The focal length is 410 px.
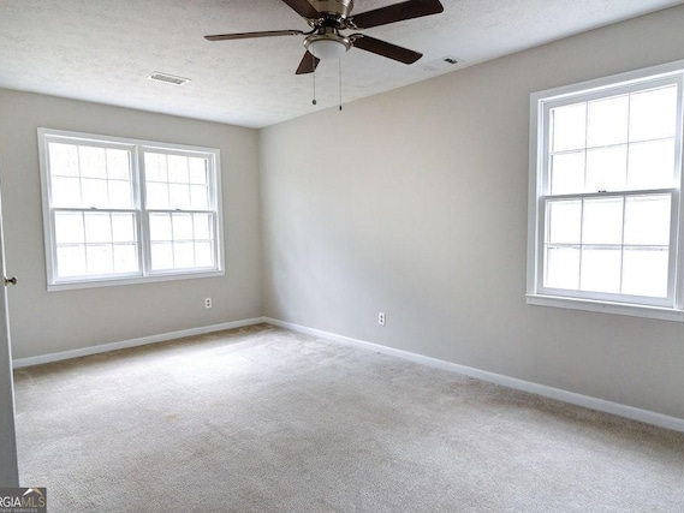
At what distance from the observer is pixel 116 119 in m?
4.59

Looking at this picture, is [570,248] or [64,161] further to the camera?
[64,161]

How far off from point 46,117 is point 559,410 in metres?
5.35

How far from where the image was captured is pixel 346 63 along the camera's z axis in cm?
335

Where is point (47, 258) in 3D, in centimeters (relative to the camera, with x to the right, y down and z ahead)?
(-299, 3, 424)

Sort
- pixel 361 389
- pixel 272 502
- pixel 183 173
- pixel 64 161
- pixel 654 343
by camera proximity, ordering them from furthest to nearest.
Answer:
pixel 183 173 → pixel 64 161 → pixel 361 389 → pixel 654 343 → pixel 272 502

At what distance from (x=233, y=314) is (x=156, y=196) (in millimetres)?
1835

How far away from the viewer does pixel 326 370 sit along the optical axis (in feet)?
12.6

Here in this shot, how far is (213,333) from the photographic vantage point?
17.5ft

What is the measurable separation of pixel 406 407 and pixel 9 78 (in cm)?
442

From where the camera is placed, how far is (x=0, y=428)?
177 centimetres

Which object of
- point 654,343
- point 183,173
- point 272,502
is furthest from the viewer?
point 183,173

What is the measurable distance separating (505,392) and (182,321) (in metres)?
3.88

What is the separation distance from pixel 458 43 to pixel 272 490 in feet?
10.4

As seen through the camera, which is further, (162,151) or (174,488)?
(162,151)

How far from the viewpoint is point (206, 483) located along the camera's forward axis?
7.15 feet

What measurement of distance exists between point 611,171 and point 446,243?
1.39m

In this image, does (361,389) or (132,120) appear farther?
(132,120)

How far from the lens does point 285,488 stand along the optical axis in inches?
83.3

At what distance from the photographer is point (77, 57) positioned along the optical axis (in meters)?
3.22

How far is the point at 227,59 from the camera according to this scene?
3254 mm

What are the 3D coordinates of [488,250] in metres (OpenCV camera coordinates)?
(1.25, -0.05, 3.42)

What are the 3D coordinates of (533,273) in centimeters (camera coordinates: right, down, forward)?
(151, 13, 316)
